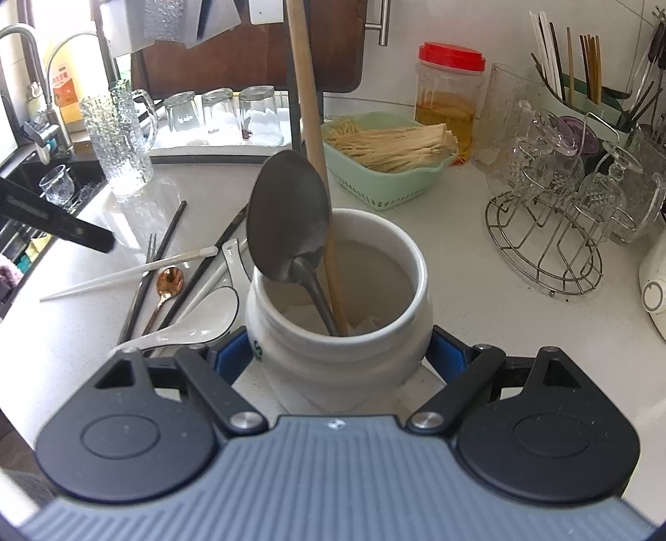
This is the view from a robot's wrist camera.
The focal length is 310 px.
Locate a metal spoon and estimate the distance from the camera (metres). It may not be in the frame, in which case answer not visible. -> (287, 221), 0.097 metres
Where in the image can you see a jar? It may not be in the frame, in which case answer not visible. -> (450, 96)
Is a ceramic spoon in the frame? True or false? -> true
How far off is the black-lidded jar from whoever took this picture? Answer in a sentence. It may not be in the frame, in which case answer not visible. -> not visible
